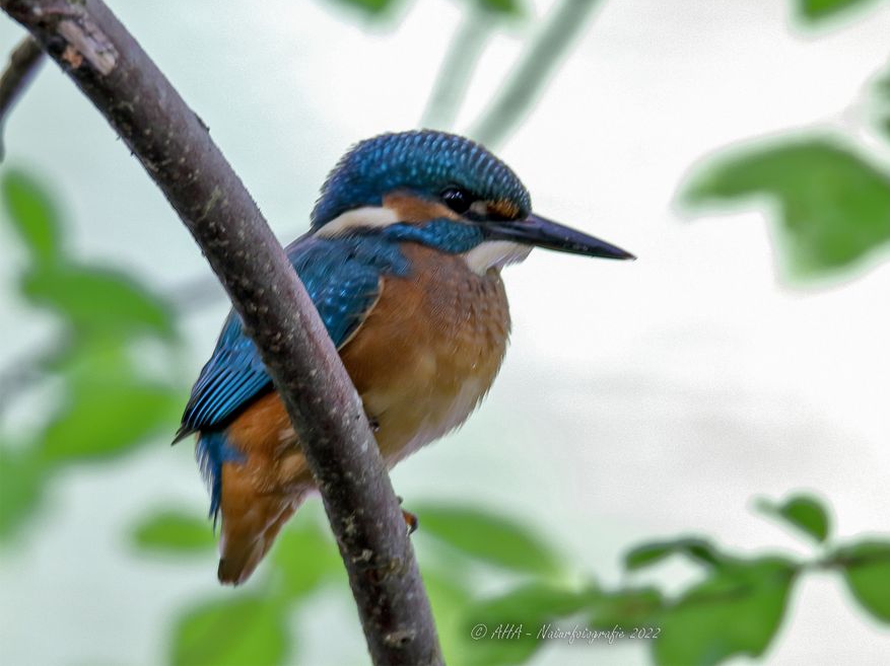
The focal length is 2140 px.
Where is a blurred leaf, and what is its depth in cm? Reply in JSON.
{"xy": [812, 199], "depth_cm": 48.4}
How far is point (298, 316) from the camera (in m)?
0.416
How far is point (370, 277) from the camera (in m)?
0.544
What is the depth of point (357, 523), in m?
0.439
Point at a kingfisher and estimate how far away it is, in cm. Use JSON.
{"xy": [377, 316], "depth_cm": 53.8}
